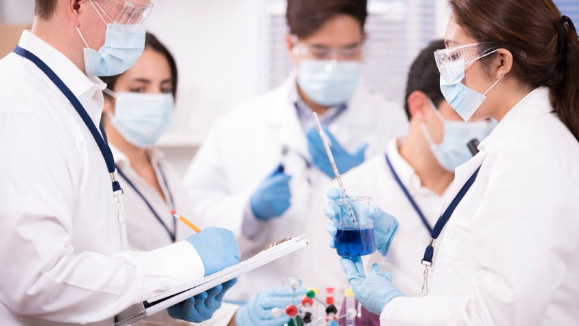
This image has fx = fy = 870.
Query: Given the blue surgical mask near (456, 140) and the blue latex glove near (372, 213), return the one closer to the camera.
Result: The blue latex glove.
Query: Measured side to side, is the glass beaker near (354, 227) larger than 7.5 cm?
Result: Nope.
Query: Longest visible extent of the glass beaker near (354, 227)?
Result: Roughly 9 cm.
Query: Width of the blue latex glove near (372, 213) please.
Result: Roughly 9 cm.
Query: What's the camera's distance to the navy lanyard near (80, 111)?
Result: Roughly 134 cm.
